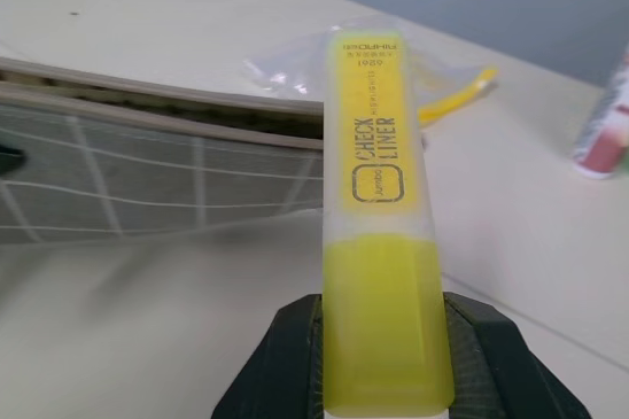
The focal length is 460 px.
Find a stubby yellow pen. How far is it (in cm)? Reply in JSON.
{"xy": [380, 227], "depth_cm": 10.2}
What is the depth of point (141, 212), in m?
0.194
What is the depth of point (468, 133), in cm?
39.9
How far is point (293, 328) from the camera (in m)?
0.078
